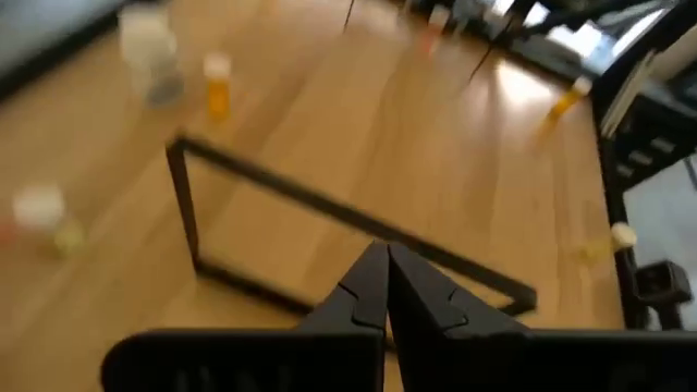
To get the bottle at [216, 63] closer to the gripper, should someone slide it right or left in the camera image?

right

Suppose a sound pulse were emitted from the camera. Which would it hit sooner, the bottle at [216, 63] or the white cap at [37, 203]?

the white cap

Should a rope on the bottle at [216, 63] be pulled rightwards to centre it in the frame?

yes

The white cap at [37, 203] would fall on which page of a book spread, right or left, if the image is printed mirrored?

right

